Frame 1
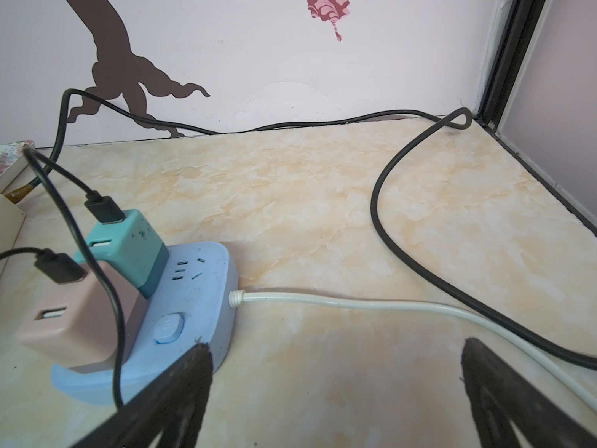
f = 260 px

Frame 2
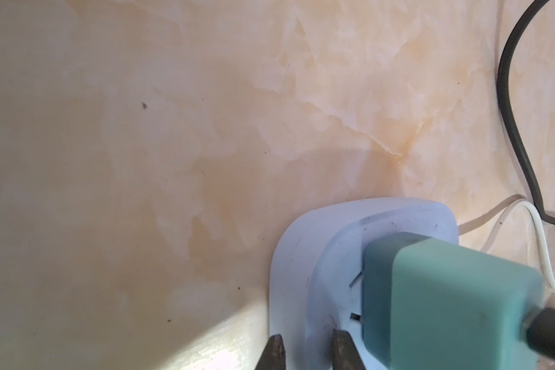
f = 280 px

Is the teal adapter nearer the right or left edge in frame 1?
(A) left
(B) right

A

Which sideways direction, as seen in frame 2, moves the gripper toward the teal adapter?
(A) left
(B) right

B

